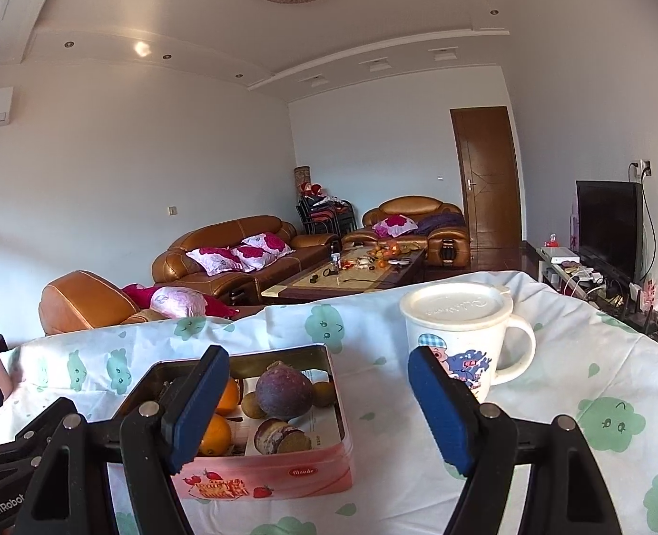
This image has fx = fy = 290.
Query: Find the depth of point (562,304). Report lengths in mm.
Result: Maybe 247 millimetres.
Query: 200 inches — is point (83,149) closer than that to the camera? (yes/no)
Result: Yes.
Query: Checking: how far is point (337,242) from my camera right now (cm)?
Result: It's roughly 384.0 centimetres from the lens.
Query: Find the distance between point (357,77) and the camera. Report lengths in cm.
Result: About 377.4 centimetres from the camera.
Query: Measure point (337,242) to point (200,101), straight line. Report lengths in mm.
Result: 2565 millimetres or so.
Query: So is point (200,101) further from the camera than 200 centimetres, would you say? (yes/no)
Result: Yes.
